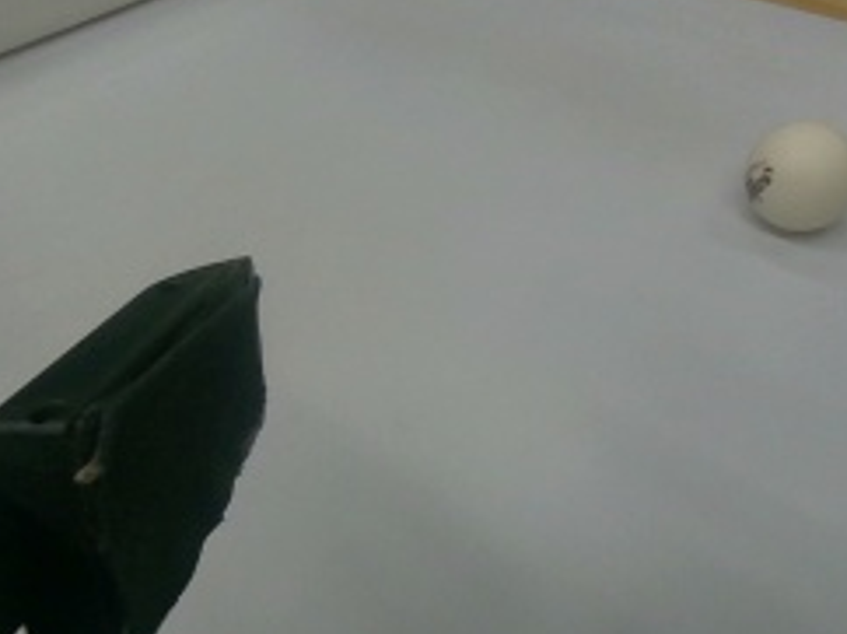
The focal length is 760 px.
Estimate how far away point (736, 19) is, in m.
0.423
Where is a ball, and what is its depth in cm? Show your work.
Location: (806, 173)
Endpoints: (803, 124), (803, 229)
Apparent size = 229 - 124 = 105 px
True size: about 3.7 cm
Distance = focal length * true size / apparent size = 760 * 3.7 / 105 = 26.8 cm
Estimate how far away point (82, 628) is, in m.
0.064
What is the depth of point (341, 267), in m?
0.277
